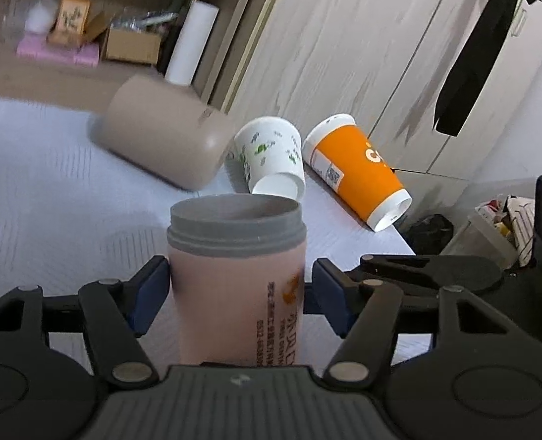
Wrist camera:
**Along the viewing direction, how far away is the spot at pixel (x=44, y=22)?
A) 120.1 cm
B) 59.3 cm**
B

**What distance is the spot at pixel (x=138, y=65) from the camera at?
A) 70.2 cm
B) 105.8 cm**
A

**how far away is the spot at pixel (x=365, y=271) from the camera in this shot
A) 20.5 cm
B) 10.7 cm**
A

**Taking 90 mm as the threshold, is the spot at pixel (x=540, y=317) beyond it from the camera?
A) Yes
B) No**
A

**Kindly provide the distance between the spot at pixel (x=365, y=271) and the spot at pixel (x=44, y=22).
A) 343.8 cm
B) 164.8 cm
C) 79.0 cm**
C

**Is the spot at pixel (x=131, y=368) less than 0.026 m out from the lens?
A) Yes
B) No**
B

